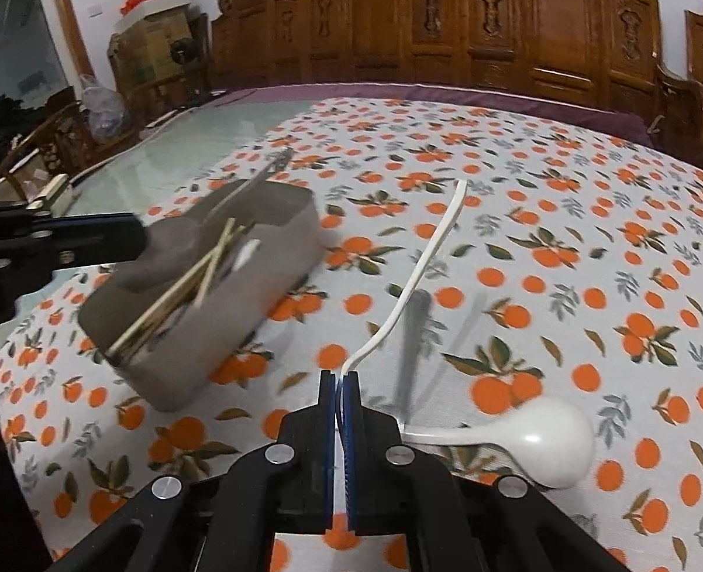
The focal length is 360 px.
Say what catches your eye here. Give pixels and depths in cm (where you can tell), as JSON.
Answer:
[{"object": "white ladle spoon", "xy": [540, 437], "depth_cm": 15.7}, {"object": "white plastic fork", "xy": [416, 274]}]

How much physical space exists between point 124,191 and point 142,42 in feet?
5.122

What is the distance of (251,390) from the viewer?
22.5 cm

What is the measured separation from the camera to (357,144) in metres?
0.491

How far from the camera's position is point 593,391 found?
182mm

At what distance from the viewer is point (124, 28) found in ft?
4.435

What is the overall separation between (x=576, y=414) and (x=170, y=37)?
7.427ft

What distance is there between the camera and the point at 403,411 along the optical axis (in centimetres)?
19.9

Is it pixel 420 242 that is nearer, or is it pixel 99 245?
pixel 99 245

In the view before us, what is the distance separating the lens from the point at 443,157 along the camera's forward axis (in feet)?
1.384

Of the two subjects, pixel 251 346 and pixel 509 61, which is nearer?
pixel 251 346

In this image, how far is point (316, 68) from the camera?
4.482ft

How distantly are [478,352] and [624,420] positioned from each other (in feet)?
0.363

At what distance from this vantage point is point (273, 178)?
1.478ft

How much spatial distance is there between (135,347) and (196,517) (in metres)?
0.255

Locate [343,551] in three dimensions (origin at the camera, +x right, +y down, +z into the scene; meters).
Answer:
(-0.003, 0.132, 0.144)

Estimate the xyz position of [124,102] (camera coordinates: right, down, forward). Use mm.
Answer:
(-1223, -1014, 1494)

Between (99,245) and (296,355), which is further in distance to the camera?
(296,355)
